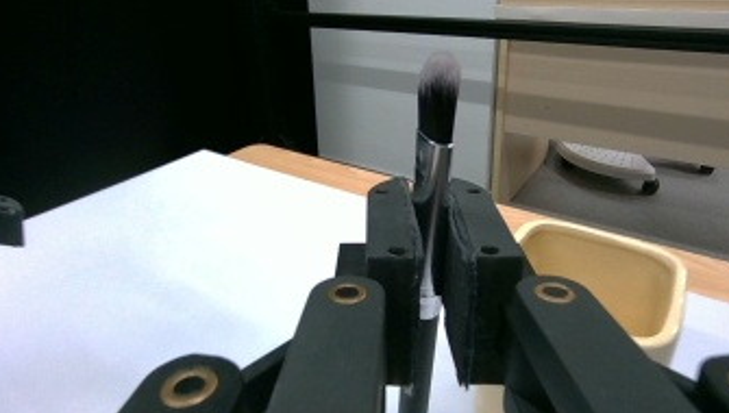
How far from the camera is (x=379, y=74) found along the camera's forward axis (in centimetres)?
172.9

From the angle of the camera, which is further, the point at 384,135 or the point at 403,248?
the point at 384,135

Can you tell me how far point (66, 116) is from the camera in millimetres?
1305

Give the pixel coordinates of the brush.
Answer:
[425, 198]

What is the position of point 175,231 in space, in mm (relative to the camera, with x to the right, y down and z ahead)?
(-195, 25, 498)

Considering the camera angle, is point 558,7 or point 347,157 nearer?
point 558,7

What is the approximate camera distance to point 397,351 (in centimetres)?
8.4

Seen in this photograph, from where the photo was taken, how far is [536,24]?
1022 millimetres

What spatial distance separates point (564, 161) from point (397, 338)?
84.79 inches

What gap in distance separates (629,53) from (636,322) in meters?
1.200

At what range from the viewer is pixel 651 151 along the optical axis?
50.72 inches

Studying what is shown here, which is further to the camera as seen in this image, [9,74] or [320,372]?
[9,74]

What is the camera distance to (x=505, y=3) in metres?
1.320

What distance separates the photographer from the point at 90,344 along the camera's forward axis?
358mm

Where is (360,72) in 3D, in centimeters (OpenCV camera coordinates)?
(-1.5, -51.0, 178.4)

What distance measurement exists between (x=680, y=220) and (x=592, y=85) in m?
0.642

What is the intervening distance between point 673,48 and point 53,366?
42.23 inches

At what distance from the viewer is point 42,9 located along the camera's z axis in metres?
1.204
